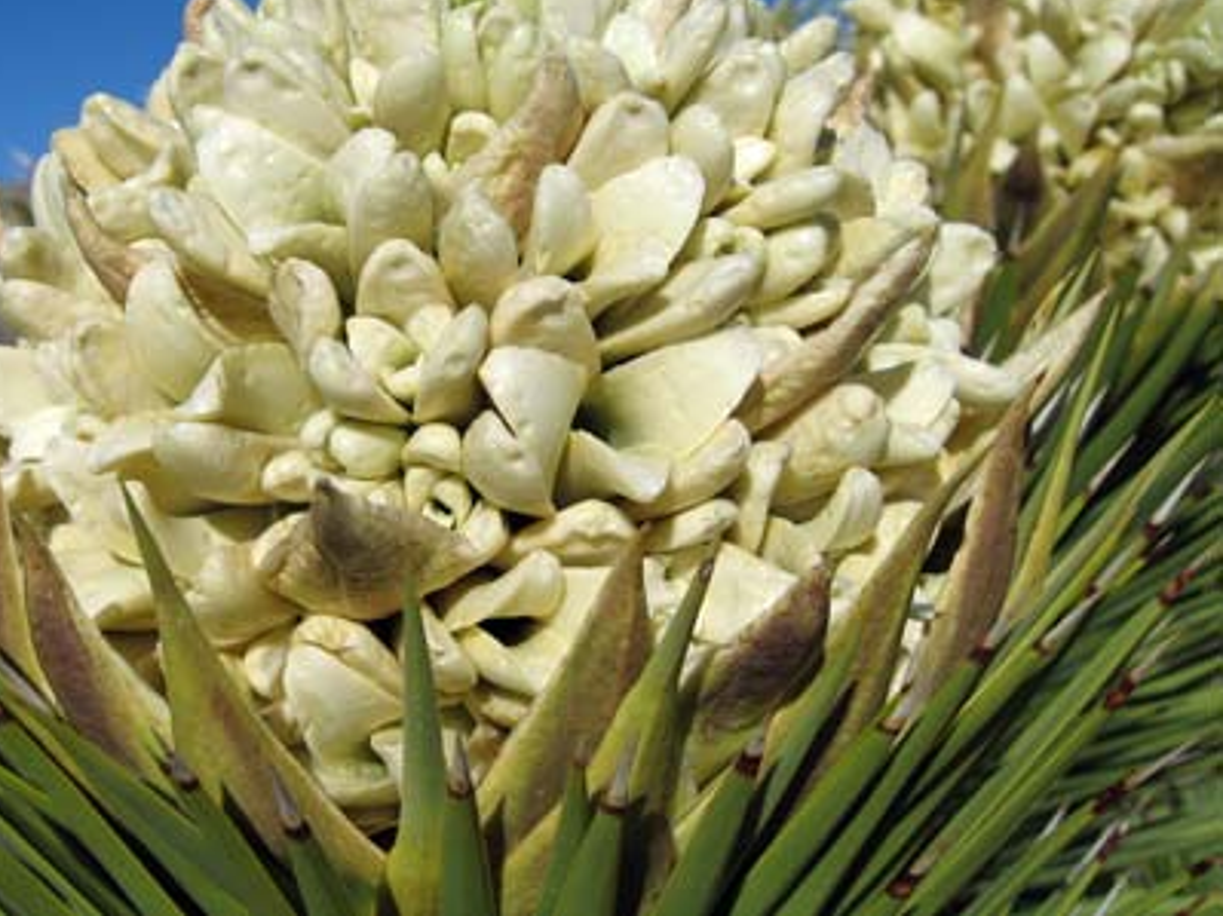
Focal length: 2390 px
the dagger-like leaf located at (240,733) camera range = 45.5 cm
